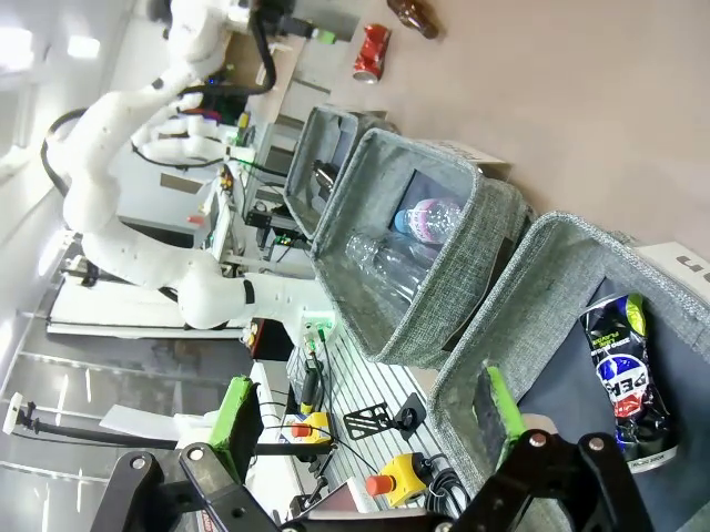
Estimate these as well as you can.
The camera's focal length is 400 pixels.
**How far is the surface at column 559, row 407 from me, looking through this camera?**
~12.6 inches

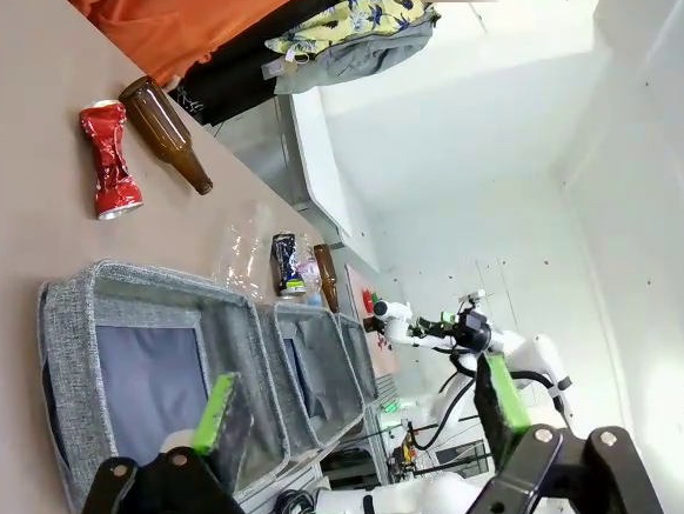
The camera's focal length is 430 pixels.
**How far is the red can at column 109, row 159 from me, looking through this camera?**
~14.9 inches

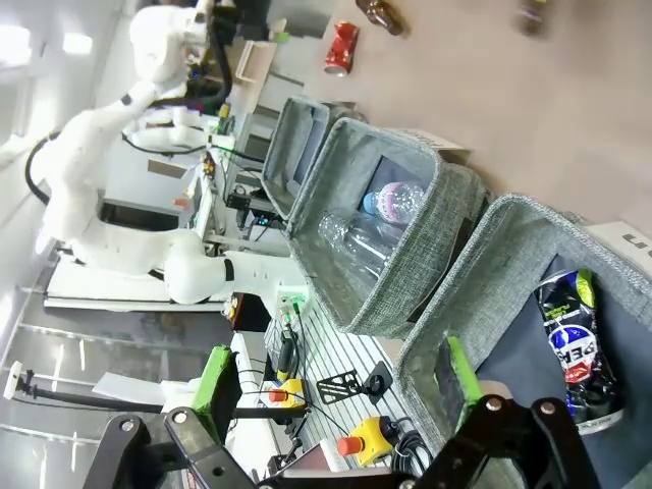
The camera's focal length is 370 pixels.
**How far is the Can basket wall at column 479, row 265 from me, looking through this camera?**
~12.7 inches

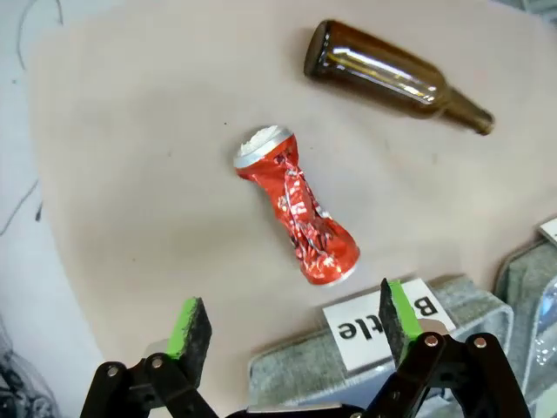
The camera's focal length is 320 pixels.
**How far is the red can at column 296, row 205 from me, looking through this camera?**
~9.0 inches

